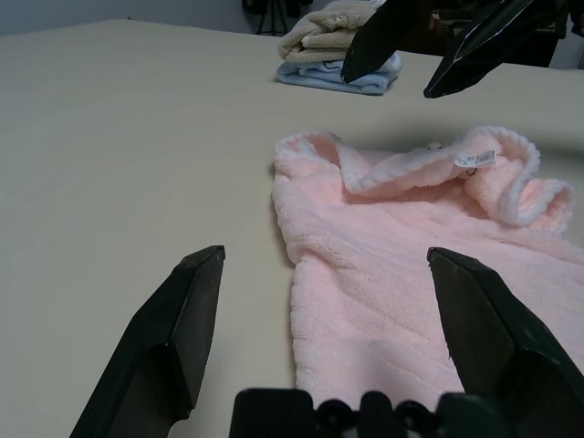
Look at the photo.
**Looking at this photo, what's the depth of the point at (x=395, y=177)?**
9.5 inches.

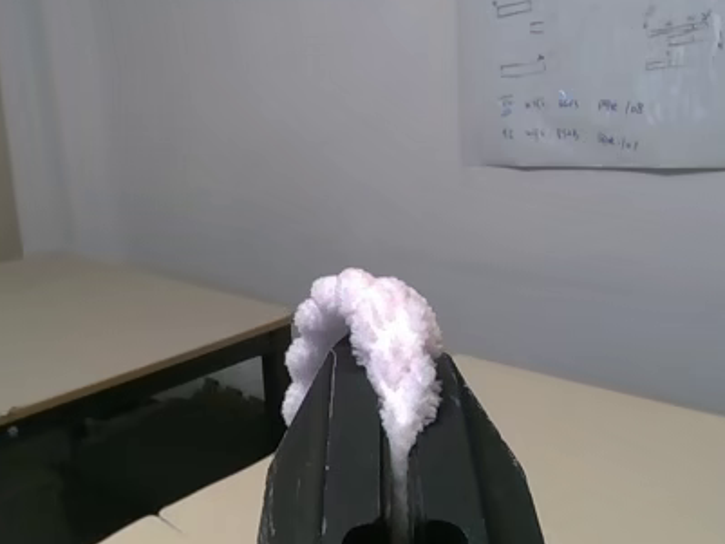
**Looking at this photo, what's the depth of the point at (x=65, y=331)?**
49.8 inches.

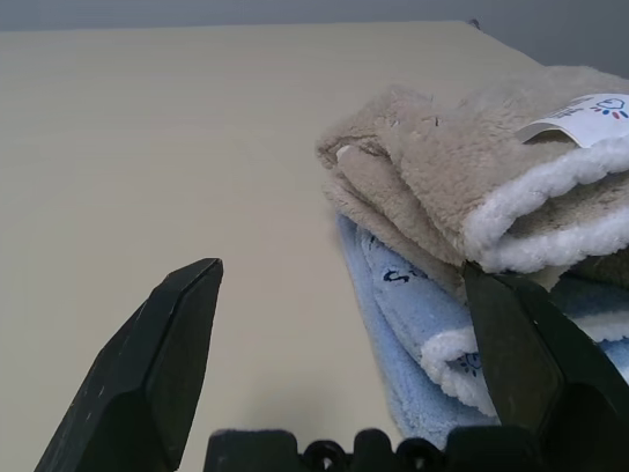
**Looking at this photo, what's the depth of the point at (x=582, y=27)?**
37.8 inches.

